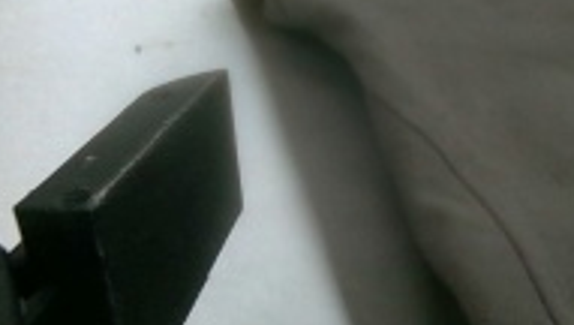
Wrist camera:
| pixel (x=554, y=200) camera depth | 15 cm |
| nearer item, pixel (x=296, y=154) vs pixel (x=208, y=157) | pixel (x=208, y=157) |
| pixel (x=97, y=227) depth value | 7 cm |
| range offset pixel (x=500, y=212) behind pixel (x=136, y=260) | 6 cm |
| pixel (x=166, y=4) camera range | 20 cm |
